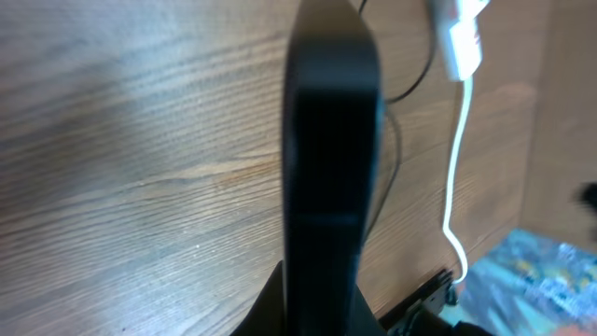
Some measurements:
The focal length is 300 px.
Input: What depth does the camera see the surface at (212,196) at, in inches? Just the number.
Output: 12
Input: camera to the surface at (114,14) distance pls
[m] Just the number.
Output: 0.24
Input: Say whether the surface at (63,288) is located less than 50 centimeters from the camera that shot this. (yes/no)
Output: Yes
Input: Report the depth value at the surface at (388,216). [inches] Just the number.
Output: 20
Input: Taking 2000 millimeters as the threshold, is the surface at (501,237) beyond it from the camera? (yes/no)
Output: No
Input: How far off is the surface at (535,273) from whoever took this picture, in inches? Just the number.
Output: 36
